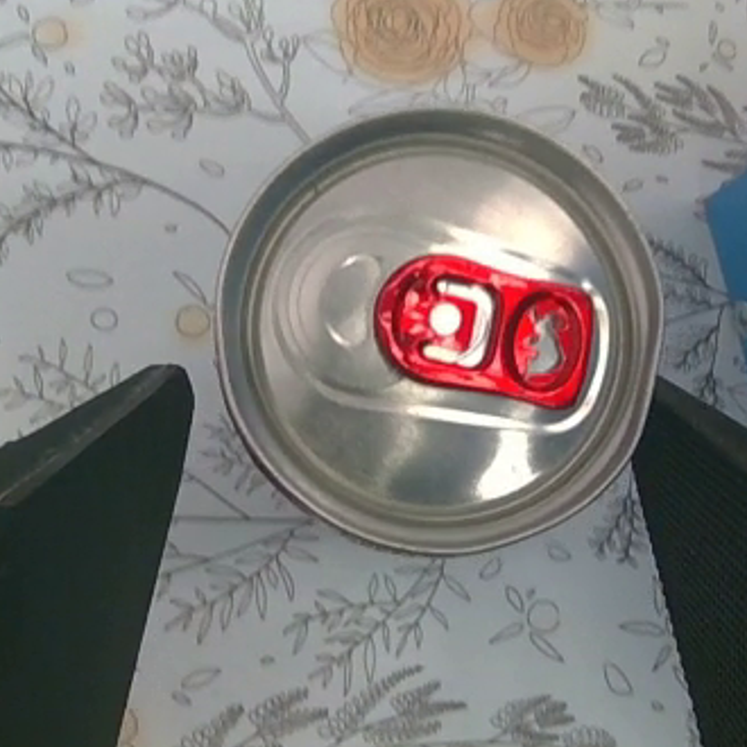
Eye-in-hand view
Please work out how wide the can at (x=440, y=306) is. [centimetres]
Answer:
roughly 5.1cm
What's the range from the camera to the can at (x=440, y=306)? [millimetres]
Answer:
100mm or so.
